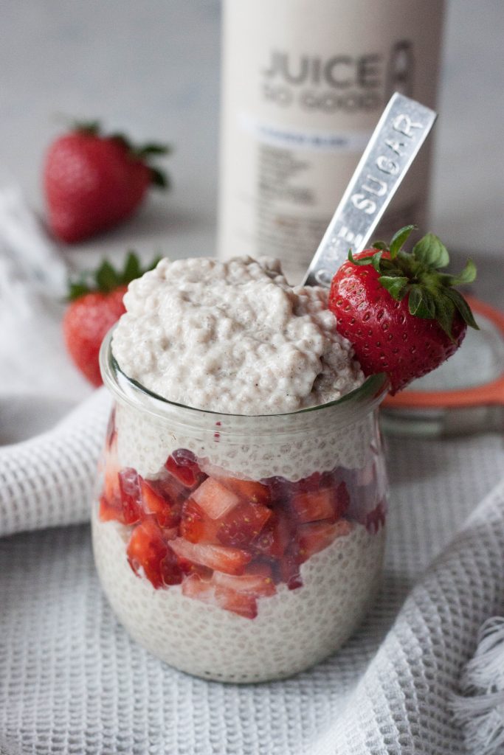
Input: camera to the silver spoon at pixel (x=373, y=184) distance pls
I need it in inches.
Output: 17
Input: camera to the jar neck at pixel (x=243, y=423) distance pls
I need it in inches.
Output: 16
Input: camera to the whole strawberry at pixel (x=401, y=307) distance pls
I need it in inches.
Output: 16
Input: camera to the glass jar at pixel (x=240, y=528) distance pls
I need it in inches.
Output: 17
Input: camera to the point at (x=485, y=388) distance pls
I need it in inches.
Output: 23
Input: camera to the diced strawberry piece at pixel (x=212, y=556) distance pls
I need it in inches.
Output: 17
